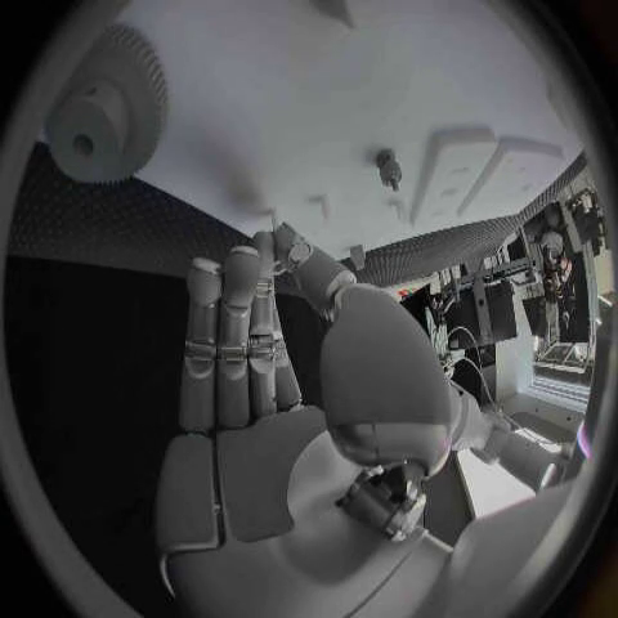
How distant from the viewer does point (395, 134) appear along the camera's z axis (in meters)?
0.07

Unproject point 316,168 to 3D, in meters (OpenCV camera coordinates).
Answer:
(0.008, -0.071, 0.096)

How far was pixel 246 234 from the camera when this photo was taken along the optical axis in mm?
153

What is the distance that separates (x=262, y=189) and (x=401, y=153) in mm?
96

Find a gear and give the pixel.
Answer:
[107, 117]

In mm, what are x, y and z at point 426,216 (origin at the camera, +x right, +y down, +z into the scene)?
(135, -81, 152)

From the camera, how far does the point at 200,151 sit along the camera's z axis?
66mm

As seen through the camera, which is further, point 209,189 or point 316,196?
point 316,196

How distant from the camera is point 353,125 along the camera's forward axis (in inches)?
2.73

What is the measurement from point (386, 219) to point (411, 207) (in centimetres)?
2.9

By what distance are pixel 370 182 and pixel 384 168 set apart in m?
0.02

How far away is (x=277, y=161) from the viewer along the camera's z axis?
0.09m

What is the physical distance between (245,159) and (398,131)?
0.291 feet

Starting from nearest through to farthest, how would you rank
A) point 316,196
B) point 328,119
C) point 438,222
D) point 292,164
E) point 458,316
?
1. point 328,119
2. point 292,164
3. point 316,196
4. point 438,222
5. point 458,316

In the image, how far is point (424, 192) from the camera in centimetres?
11.3

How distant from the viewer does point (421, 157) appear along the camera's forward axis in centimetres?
8.6

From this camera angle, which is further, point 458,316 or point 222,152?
point 458,316

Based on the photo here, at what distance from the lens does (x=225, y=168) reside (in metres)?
0.08
